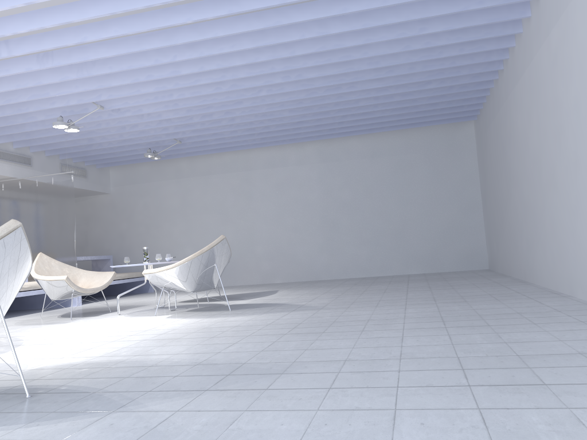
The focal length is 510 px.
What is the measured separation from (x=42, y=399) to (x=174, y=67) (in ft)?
13.0

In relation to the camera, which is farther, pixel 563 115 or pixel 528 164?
pixel 528 164

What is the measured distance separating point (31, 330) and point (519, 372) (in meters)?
4.30

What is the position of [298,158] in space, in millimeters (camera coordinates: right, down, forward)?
(90, -1126, 9377)

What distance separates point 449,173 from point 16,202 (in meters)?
6.97

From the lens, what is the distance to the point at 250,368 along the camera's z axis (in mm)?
2370

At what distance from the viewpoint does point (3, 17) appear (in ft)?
13.5

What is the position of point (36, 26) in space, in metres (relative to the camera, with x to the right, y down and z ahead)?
(-2.04, -1.53, 4.03)

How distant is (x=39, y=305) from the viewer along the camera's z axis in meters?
7.45

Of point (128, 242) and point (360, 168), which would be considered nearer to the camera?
point (360, 168)

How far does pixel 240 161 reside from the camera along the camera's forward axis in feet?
31.6

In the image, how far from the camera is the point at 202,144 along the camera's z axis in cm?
858

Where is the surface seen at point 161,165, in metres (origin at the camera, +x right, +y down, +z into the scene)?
(-2.59, -1.07, 10.00)

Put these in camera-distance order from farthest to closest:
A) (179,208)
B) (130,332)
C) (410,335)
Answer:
1. (179,208)
2. (130,332)
3. (410,335)

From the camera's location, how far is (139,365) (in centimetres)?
264

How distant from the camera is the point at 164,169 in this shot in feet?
32.7

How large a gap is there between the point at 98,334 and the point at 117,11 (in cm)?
250

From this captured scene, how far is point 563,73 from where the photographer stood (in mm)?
3802

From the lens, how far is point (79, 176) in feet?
30.4

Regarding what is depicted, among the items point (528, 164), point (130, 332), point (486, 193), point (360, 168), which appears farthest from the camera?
point (360, 168)

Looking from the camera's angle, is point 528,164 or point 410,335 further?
point 528,164

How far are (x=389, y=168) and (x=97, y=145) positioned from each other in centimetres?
495

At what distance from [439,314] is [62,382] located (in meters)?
2.49
